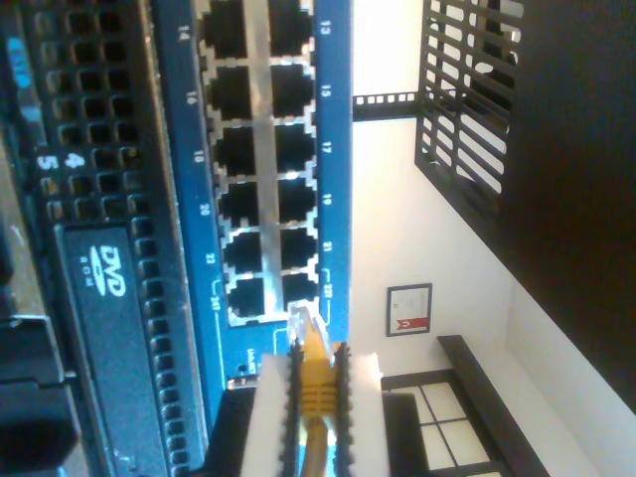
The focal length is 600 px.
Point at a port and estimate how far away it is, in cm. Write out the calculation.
Location: (294, 144)
Endpoints: (293, 124), (297, 170)
Span in pixels = √((297 - 293)² + (170 - 124)²) = 46 px
True span ≈ 1.1 cm
Distance from the camera = focal length · true span / span in pixels = 600 · 1.1 / 46 = 14.3 cm
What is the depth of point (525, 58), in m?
0.359
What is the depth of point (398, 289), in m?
3.221
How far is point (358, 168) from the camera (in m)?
2.800
